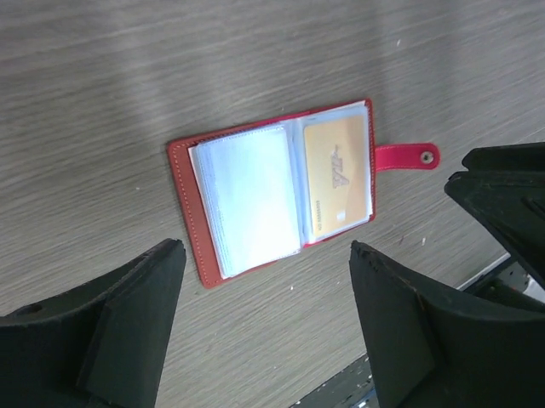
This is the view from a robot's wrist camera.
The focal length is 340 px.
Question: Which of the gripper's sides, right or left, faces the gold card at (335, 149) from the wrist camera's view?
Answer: Right.

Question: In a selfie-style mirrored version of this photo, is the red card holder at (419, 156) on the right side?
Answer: No.

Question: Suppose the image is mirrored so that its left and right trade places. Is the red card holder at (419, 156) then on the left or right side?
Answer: Left.

